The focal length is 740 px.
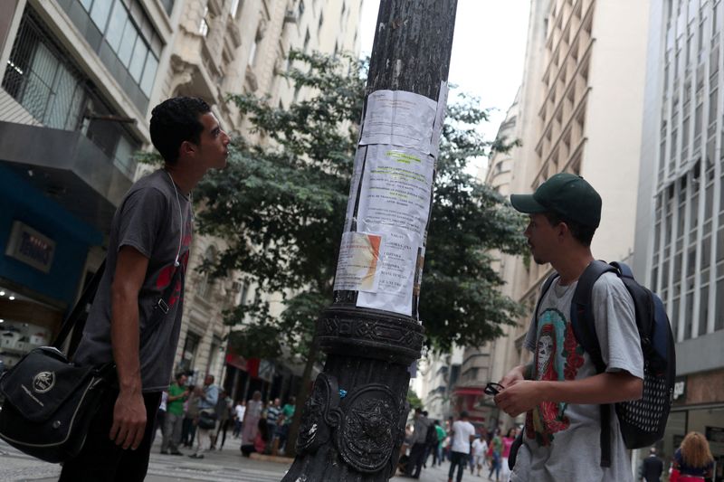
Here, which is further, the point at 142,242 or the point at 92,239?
the point at 92,239

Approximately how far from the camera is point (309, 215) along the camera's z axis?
17.0 metres

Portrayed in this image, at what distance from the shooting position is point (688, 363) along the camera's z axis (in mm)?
22953

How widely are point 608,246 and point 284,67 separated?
1858 cm

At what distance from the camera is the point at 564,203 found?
99.0 inches

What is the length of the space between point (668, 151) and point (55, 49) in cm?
2162

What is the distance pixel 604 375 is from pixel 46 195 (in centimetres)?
1566

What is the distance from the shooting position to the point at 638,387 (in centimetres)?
216

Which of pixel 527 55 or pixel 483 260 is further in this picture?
pixel 527 55

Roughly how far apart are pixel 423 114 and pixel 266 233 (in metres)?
14.1

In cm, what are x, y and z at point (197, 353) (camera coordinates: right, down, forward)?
(-646, 441, 2917)

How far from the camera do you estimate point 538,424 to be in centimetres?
243

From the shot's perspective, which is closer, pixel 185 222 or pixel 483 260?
pixel 185 222

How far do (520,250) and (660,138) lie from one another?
1374 cm

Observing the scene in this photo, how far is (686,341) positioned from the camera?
23344 millimetres

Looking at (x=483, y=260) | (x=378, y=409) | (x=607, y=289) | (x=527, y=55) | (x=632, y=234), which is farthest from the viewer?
(x=527, y=55)

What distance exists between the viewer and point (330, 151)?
16922 mm

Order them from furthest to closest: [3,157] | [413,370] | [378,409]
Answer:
[3,157]
[413,370]
[378,409]

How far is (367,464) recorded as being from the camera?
321 centimetres

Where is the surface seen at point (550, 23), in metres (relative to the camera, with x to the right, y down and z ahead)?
(14.26, -16.41, 56.06)

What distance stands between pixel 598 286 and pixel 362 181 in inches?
67.9

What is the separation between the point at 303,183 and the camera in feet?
53.8

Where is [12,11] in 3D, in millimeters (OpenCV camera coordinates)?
(-6121, -4023, 12984)
